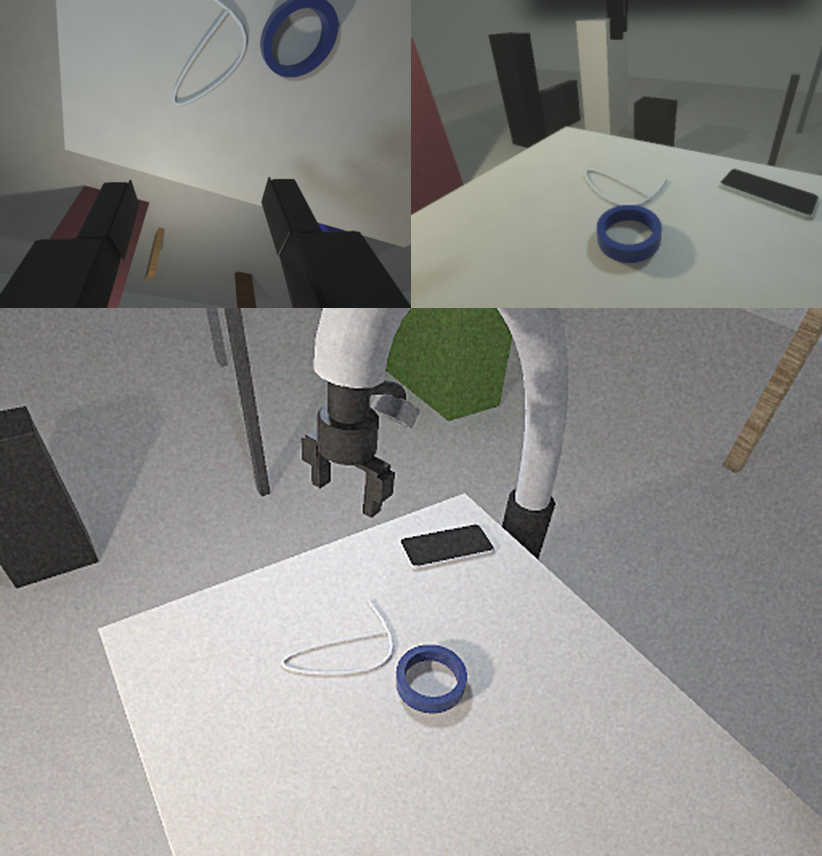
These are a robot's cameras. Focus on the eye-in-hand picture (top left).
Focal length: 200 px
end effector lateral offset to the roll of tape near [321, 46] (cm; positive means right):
17.9
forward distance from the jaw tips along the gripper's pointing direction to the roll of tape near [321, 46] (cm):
25.4
